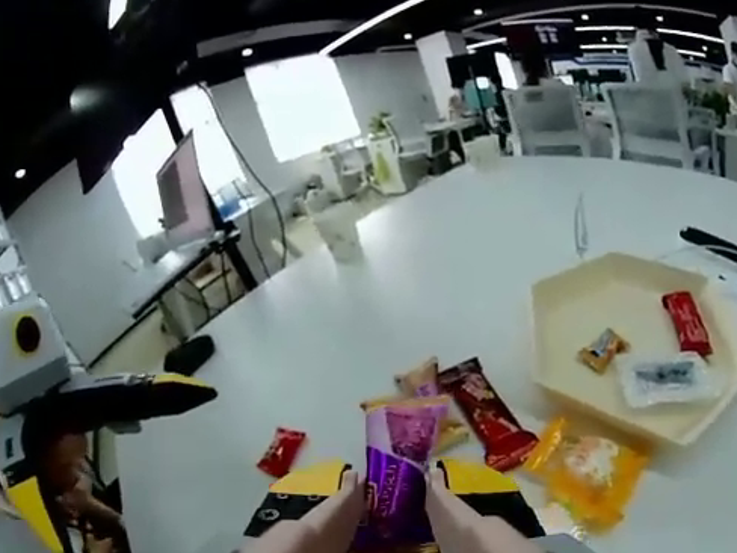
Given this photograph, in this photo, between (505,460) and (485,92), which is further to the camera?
(485,92)

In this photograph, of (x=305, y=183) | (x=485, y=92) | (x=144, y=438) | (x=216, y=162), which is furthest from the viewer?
(x=305, y=183)

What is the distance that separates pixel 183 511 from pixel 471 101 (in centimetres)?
413.1

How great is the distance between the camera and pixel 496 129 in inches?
134.96

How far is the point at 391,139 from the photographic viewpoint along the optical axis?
350.4 cm

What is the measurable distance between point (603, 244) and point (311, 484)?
1.388 ft

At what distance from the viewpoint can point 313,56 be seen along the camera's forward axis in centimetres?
454.9

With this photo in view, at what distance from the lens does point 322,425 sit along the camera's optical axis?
0.247 m

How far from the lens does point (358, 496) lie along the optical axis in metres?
0.087

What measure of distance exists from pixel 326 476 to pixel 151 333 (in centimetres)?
389.4

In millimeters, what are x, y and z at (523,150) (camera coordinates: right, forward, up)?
(921, 1688, 802)

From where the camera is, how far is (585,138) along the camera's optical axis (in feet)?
4.546

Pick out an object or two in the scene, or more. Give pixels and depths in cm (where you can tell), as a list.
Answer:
- small red packet (281, 451): 22.1 cm
- brown-red packet (485, 408): 19.4 cm
- black cable (715, 247)
- yellow-orange packet (589, 469): 12.3 cm
- cream hexagonal tray (571, 370): 19.7 cm
- purple snack packet (400, 476): 9.8 cm

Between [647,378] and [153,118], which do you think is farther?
[153,118]

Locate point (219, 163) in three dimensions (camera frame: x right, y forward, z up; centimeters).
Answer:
(-216.9, 410.2, 167.6)

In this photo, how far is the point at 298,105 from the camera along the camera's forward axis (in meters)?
4.619

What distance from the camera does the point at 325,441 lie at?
9.05 inches

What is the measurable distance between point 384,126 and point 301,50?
2.591 m
